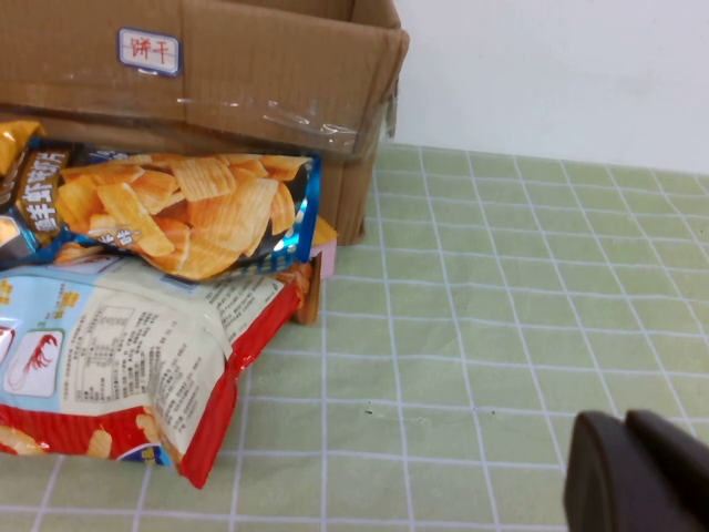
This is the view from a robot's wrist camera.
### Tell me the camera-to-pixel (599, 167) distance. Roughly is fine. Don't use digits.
Seventy-two centimetres

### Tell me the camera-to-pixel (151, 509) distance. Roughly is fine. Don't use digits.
Thirty-five centimetres

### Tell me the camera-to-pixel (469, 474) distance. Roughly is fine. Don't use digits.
Forty centimetres

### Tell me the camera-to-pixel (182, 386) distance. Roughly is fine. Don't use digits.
Thirty-three centimetres

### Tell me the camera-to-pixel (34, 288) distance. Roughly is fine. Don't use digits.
Thirty-seven centimetres

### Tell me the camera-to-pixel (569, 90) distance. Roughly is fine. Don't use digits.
Sixty-six centimetres

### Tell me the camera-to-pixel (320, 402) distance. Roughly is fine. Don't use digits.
Forty-two centimetres

